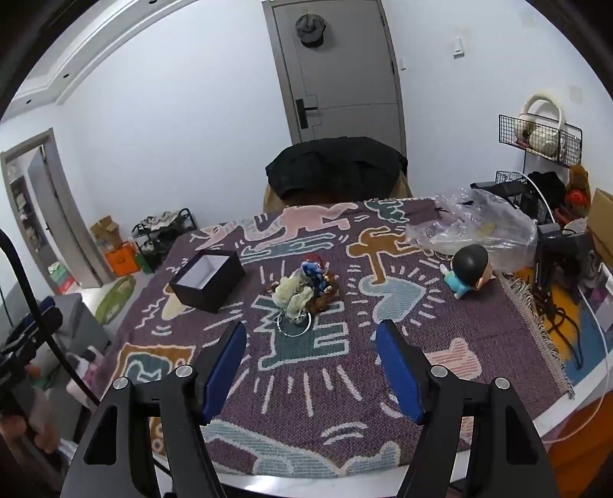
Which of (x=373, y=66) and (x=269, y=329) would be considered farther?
(x=373, y=66)

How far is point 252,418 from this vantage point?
236 millimetres

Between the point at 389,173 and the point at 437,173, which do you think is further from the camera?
the point at 437,173

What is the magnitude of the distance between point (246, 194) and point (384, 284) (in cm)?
170.6

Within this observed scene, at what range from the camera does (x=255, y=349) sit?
32.1cm

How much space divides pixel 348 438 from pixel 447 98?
1385mm

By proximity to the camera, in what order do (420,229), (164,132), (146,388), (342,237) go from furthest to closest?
(164,132)
(342,237)
(420,229)
(146,388)

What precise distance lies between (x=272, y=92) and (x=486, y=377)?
1866 millimetres

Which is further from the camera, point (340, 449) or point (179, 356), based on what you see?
point (179, 356)

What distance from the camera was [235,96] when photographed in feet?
4.465

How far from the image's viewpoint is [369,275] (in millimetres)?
407

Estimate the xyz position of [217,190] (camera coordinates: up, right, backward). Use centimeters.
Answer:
(60.7, -77.6, -180.2)

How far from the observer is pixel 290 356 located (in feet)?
0.993

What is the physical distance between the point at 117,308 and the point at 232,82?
2.189 metres

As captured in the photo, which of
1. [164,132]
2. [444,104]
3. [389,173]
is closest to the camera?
[389,173]

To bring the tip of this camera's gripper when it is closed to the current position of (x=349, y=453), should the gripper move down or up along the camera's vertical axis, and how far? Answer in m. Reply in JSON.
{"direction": "down", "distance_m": 0.163}

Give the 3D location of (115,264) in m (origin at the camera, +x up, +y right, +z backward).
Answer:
(-0.015, -2.236, -2.021)

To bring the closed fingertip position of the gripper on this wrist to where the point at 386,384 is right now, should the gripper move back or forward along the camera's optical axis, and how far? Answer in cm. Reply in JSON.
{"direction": "forward", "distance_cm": 11.6}

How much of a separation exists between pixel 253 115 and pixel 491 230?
170.8 cm

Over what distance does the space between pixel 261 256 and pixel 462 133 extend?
1.093 m

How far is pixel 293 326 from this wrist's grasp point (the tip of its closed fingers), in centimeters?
22.6

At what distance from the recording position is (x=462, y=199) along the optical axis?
1.384 ft

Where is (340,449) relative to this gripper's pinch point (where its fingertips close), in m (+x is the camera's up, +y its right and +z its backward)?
(-0.160, 0.031, -0.063)

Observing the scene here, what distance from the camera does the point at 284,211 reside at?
625mm

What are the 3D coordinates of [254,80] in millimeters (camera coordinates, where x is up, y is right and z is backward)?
(1325, -407, -1296)

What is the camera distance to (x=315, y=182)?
76.0 cm

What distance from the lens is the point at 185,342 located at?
348 millimetres
